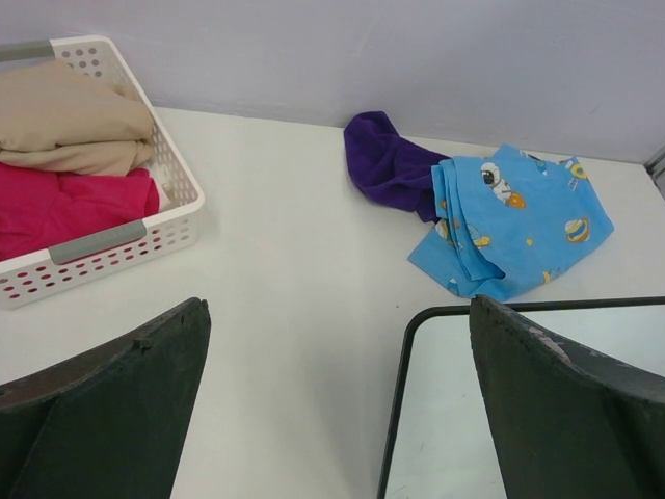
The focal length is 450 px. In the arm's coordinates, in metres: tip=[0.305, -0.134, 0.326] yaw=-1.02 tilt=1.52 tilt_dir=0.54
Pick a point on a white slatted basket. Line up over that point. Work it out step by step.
White slatted basket: pixel (37, 274)
Spot straight below the gripper: (258, 478)
Error right in the image ≈ -0.216 m
Error up in the image ≈ 0.148 m
Image right, in the arm's axes = (cos(yaw), sin(yaw)) = (cos(-1.02), sin(-1.02)) = (0.523, -0.852)
Image up, in the arm's axes = (-sin(yaw), cos(yaw)) = (0.852, 0.523)
Move = error right × image right + error up × image up = -0.216 × (0.523, -0.852) + 0.148 × (0.852, 0.523) = (0.013, 0.261) m
Goal = tip + move = (0.305, -0.134) + (0.013, 0.261) = (0.318, 0.127) m
Length of the move = √(0.013² + 0.261²) = 0.261 m
Lined up before the move (within 0.02 m)? 0.261 ≥ 0.02, so no
